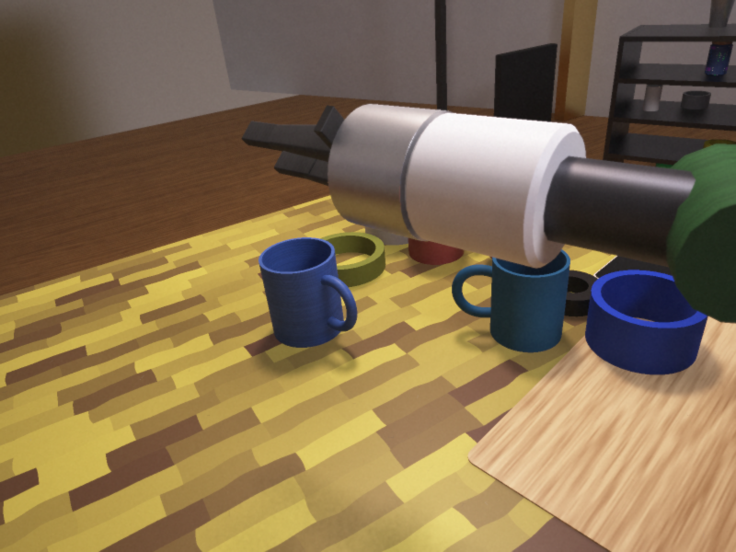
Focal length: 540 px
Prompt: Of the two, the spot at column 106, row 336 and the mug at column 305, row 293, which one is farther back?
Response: spot at column 106, row 336

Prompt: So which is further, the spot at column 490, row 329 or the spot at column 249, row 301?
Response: spot at column 249, row 301

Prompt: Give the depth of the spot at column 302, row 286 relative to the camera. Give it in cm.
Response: 49.0

